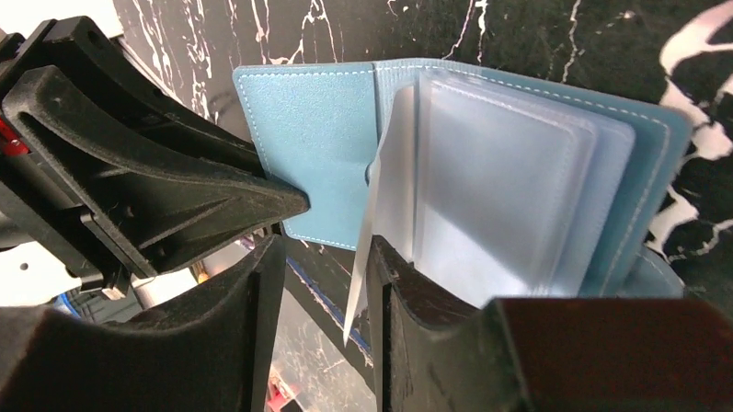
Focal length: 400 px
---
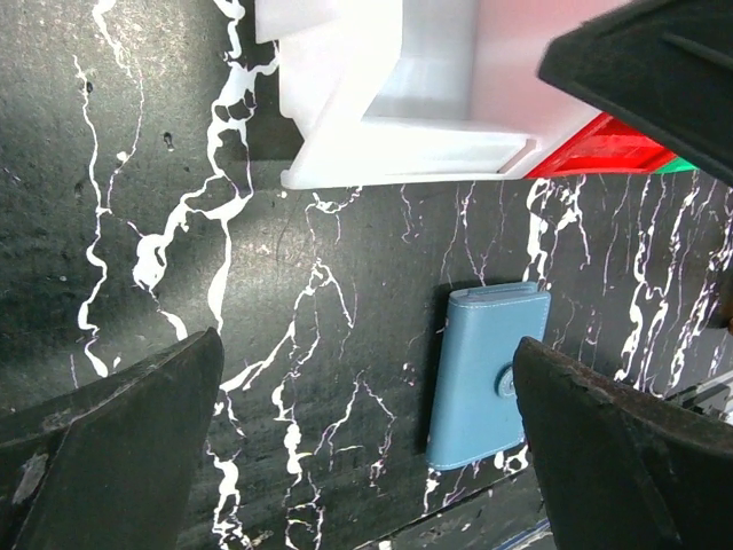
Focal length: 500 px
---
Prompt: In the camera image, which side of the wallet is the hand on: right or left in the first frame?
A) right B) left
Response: B

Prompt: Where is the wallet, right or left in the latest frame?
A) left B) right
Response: B

